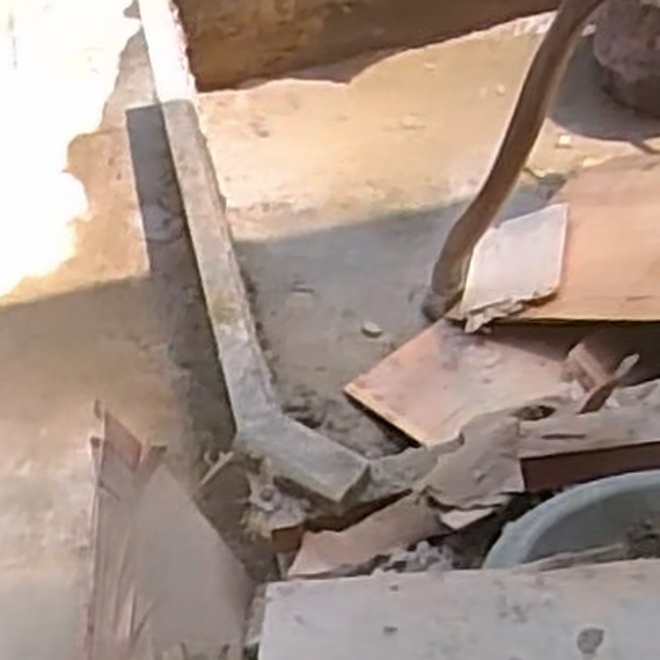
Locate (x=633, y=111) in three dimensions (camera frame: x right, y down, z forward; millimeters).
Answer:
(518, -373, 1988)

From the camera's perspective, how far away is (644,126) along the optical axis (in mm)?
1987

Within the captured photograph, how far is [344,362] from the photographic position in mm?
1674

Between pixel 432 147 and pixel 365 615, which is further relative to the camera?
pixel 432 147

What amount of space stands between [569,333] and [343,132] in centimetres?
67.4

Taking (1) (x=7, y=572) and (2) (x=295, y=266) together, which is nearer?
(1) (x=7, y=572)

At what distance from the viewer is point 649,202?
1.748 meters

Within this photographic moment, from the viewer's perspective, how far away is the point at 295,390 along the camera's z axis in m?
1.596

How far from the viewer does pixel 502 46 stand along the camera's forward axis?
216.2cm

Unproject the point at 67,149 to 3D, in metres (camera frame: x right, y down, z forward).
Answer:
(-0.484, -0.332, 2.119)

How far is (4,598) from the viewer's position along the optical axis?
1.500 meters

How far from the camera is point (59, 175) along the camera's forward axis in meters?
2.059

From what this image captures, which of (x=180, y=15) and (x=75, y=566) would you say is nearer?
(x=75, y=566)

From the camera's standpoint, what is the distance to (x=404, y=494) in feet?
3.776

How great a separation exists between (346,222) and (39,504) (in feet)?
2.218

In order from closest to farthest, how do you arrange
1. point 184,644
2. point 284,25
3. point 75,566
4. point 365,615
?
point 365,615 → point 184,644 → point 75,566 → point 284,25

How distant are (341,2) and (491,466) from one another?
48.57 inches

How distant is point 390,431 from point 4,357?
0.642 metres

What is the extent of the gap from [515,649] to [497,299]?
1047 millimetres

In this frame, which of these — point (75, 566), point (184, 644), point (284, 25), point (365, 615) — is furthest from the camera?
point (284, 25)

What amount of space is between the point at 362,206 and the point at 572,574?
1.322m

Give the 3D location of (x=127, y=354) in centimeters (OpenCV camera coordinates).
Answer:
(-31.2, 3.8, 176.8)

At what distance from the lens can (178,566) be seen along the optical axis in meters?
1.057
